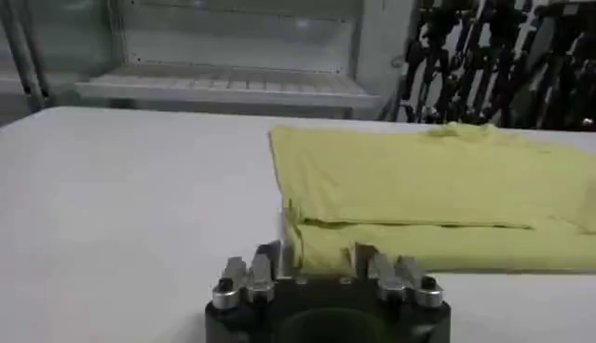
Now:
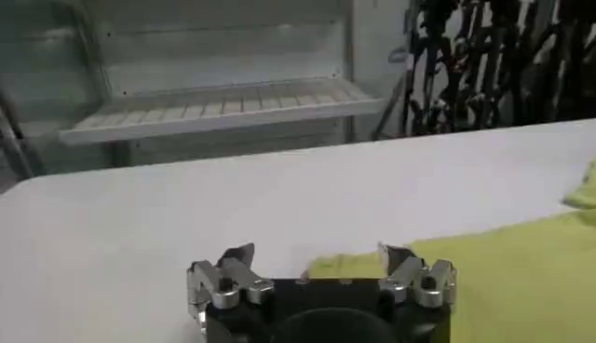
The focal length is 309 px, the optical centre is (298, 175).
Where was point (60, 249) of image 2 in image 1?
[82, 153]
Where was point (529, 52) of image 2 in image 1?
[522, 77]
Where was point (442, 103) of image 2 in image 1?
[433, 110]
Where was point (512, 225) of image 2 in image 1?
[445, 184]
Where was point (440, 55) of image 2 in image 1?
[437, 65]
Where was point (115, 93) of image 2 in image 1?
[131, 58]
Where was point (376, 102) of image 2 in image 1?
[375, 99]
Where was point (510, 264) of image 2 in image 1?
[431, 203]
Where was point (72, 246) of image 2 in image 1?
[92, 153]
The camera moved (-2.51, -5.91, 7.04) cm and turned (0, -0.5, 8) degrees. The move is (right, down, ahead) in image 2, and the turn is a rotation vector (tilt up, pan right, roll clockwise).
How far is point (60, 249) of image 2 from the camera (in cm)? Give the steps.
Match in image 1: (82, 153)
Lens distortion: small
Corrected for the turn = (82, 153) rotated by (0, 0.5, -8) degrees = (85, 183)
Shift in y = 183 - 249 = -66 px
Pixels from centre = 183 - 175 = 8 px
Depth = (focal length * move down - pixels from centre * move ahead) / shift = (309 * (-5.91) - 8 * 7.04) / (-66) = (-1826.19 - 56.32) / (-66) = -1882.51 / (-66) = 28.5 cm
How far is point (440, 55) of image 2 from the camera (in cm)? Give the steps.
Match in image 1: (437, 65)
Lens distortion: small
Corrected for the turn = (437, 65) rotated by (0, 0.5, -8) degrees = (423, 46)
Shift in x = 423 - 440 = -17 px
Pixels from centre = 423 - 298 = 125 px
Depth = (focal length * move right - pixels from centre * move ahead) / shift = (309 * (-2.51) - 125 * 7.04) / (-17) = (-775.59 - 880) / (-17) = -1655.59 / (-17) = 97.4 cm
